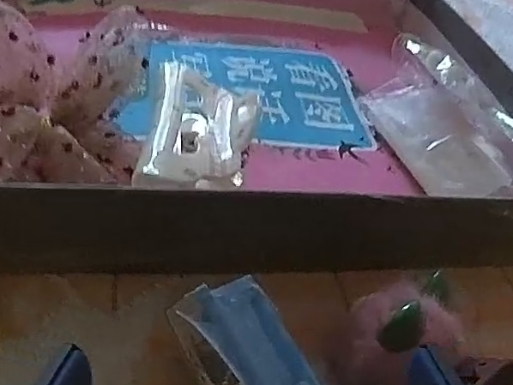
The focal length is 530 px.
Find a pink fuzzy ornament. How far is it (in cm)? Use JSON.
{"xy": [391, 337], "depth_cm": 13.3}
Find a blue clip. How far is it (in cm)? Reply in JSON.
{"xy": [255, 367], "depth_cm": 11.7}
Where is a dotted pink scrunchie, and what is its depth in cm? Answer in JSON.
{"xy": [24, 87], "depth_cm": 17.6}
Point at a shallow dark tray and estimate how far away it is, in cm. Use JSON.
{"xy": [196, 232], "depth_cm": 15.5}
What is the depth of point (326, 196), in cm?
15.1
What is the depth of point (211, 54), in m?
0.262
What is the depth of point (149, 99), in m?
0.223
